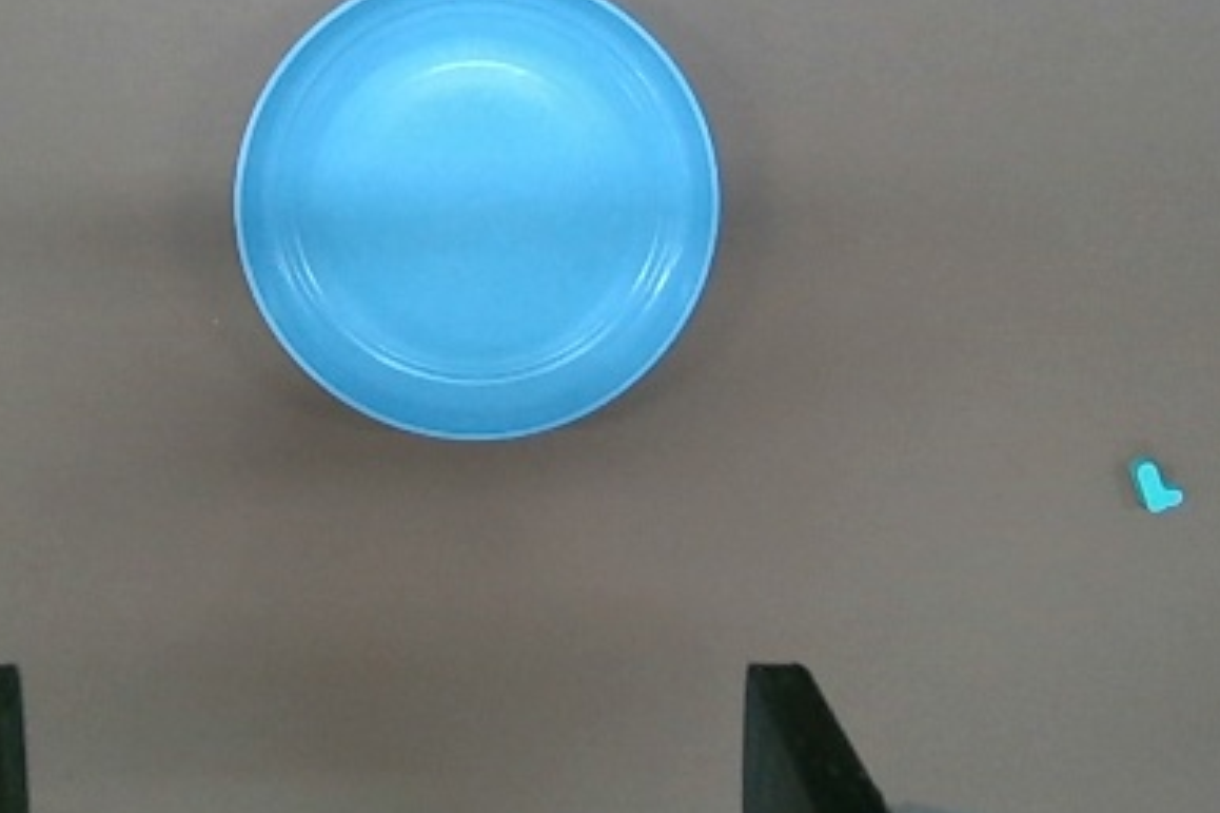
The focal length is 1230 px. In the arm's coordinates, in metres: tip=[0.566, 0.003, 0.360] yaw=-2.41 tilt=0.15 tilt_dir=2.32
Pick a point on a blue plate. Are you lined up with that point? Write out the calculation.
Blue plate: pixel (478, 200)
Where the gripper would land: (437, 178)
Offset right in the picture ≈ 0.017 m
Offset up in the picture ≈ -0.010 m
Picture right, in the arm's axes = (cos(yaw), sin(yaw)) = (cos(-2.41), sin(-2.41)) = (-0.744, -0.668)
Picture up, in the arm's axes = (-sin(yaw), cos(yaw)) = (0.668, -0.744)
Move = offset right × picture right + offset up × picture up = 0.017 × (-0.744, -0.668) + (-0.010) × (0.668, -0.744) = (-0.019, -0.004) m
Goal = tip + move = (0.566, 0.003) + (-0.019, -0.004) = (0.547, -0.001) m
Length of the move = √((-0.019)² + (-0.004)²) = 0.019 m
Lined up (within 0.02 m)? 0.019 < 0.02, so yes
